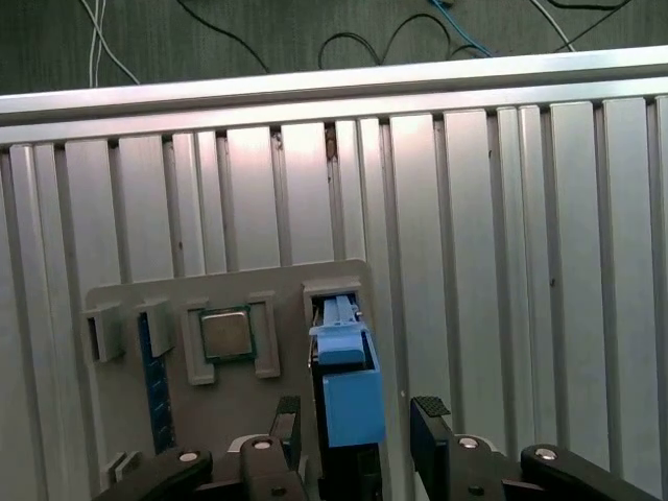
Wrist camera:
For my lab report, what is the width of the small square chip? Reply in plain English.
Maybe 4 cm.
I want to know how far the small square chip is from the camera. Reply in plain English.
About 29 cm from the camera.
